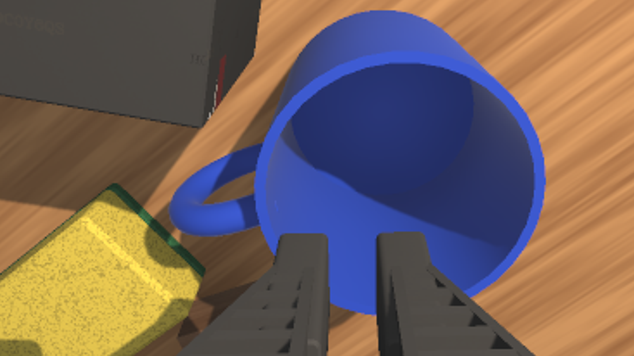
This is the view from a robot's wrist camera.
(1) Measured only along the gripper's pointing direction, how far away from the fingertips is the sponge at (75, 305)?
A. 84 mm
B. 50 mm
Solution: A
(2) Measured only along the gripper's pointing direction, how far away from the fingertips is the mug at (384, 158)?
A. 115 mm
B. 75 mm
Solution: A
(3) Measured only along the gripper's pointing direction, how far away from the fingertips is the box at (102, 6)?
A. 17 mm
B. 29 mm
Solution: B
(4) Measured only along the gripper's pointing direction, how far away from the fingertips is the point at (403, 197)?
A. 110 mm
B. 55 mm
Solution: A
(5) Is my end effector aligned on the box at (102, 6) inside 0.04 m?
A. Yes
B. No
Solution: B
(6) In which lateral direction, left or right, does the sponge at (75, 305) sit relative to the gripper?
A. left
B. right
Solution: A
